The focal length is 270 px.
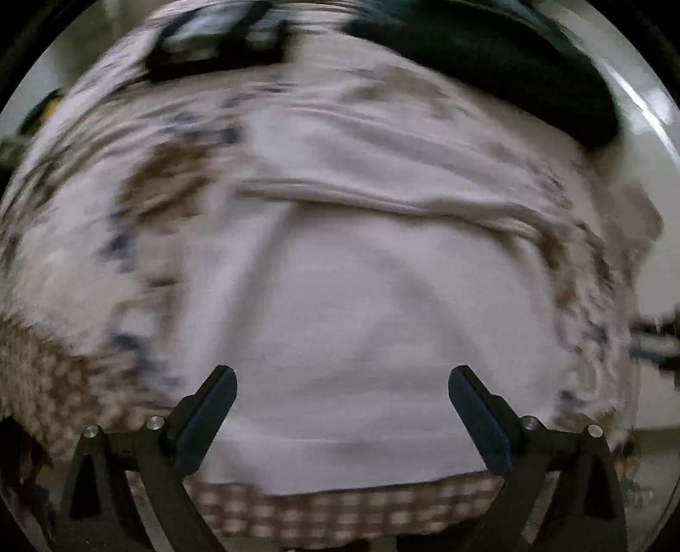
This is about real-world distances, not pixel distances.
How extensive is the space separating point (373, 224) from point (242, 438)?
10.38 inches

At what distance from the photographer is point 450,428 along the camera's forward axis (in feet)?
0.757

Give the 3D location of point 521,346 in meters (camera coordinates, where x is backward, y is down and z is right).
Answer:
(-0.263, 0.087, 0.232)

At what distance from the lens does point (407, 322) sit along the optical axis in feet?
0.840

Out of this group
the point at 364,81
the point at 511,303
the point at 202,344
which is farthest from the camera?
the point at 364,81

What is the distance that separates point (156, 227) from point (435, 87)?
0.546 metres

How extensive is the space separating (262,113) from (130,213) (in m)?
0.233

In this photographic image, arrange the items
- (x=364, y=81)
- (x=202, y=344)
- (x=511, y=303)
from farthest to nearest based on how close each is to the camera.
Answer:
(x=364, y=81) → (x=511, y=303) → (x=202, y=344)

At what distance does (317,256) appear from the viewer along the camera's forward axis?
0.876 feet

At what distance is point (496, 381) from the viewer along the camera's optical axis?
0.247 meters

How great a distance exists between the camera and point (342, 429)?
0.725 feet

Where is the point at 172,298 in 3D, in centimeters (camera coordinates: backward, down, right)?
(-23.4, 2.2, -17.8)

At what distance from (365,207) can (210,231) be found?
176 mm

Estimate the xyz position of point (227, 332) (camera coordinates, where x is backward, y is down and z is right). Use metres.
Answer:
(-0.228, 0.053, -0.108)

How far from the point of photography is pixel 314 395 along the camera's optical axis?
0.740 feet

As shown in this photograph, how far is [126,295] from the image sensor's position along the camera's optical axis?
0.222 metres

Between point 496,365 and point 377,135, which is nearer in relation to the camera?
point 496,365

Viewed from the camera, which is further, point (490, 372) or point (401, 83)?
point (401, 83)

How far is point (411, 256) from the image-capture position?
27.6cm

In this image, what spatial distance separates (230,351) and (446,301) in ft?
0.754

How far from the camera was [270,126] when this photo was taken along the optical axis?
308 mm

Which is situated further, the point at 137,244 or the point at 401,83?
the point at 401,83

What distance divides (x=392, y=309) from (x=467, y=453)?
198mm
